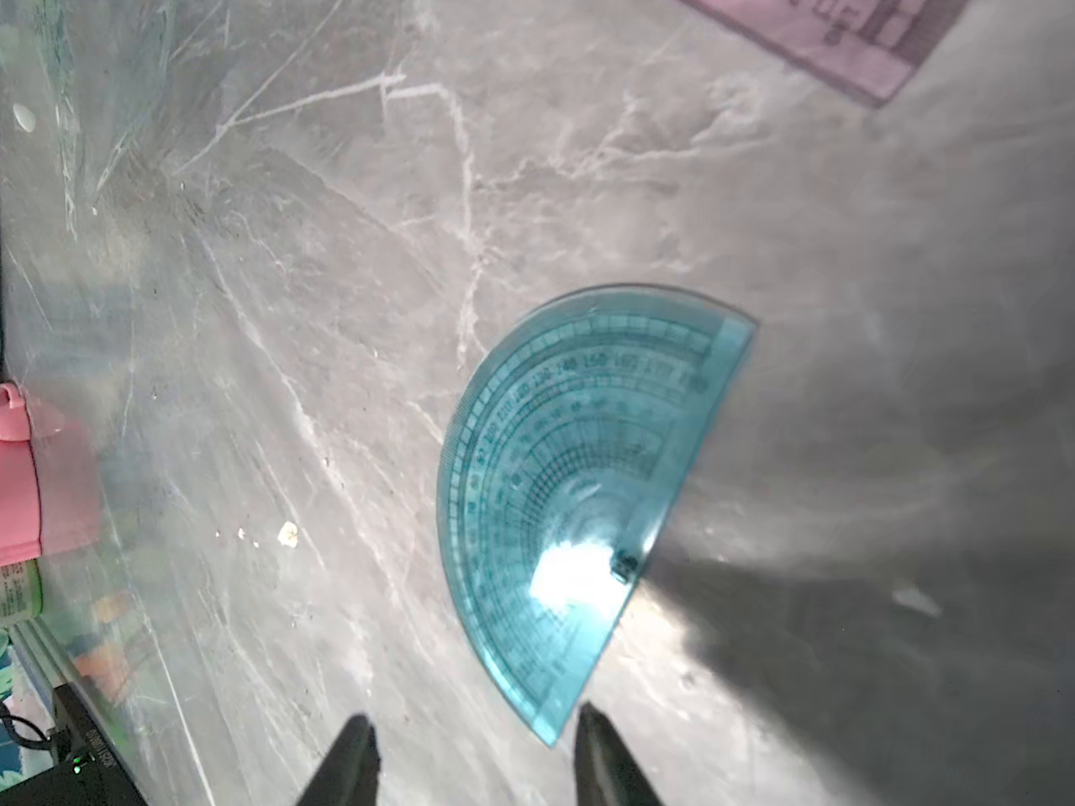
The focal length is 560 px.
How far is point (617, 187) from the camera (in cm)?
10.7
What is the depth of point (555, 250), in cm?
11.7
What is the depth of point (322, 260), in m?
0.17
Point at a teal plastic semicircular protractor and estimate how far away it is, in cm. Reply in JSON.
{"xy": [579, 455], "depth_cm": 11.9}
